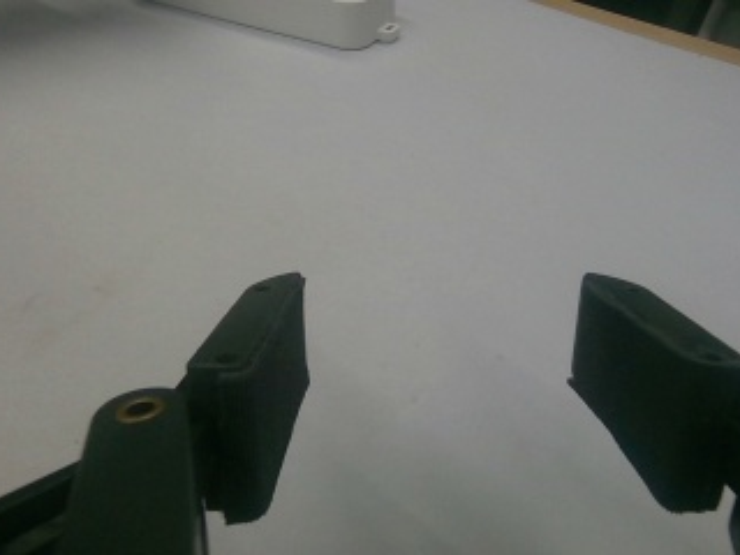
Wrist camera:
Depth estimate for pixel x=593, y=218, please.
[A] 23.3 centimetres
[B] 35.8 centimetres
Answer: [A]
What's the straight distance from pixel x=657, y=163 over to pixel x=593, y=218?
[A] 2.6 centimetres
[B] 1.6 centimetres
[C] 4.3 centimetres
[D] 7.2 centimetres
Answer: [D]
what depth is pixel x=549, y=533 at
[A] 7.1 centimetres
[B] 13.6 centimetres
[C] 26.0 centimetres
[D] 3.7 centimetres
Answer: [B]
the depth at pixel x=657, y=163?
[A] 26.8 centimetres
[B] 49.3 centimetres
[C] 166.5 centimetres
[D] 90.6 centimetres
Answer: [A]
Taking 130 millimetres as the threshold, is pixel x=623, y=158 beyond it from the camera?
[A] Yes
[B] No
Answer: [A]
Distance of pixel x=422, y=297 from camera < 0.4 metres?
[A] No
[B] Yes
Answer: [B]
